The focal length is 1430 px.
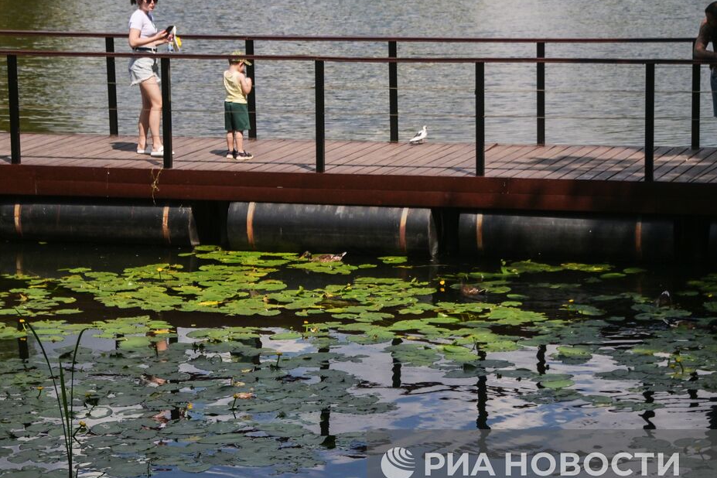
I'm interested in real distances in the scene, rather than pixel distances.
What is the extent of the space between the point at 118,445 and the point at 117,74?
2172cm

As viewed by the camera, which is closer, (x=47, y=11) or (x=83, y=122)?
(x=83, y=122)

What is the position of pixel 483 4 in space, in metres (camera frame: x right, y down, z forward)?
(3.84, -7.20, 43.80)

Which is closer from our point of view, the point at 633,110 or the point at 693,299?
the point at 693,299

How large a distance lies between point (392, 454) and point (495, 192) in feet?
17.1

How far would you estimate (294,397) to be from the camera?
9.39m

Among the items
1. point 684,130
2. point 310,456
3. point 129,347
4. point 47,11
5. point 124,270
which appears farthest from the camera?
point 47,11

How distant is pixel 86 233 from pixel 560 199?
15.4ft

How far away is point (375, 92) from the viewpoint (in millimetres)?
26266

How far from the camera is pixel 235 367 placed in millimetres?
10098

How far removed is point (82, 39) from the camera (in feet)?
116

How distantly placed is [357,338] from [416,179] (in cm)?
300

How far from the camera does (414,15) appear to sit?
40.8 m

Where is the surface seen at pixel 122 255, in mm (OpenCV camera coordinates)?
(-2291, 161, 13888)

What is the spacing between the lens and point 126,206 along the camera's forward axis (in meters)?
14.1

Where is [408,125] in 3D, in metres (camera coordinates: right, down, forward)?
(0.80, -1.84, 23.18)

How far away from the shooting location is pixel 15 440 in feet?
28.3

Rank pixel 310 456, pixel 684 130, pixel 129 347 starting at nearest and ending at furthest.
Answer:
1. pixel 310 456
2. pixel 129 347
3. pixel 684 130

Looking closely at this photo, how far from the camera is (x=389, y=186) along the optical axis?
1349 centimetres

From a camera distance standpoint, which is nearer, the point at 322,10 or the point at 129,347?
the point at 129,347

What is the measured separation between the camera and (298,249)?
44.9 feet

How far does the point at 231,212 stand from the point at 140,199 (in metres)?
1.00

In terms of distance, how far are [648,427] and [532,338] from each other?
6.71 feet
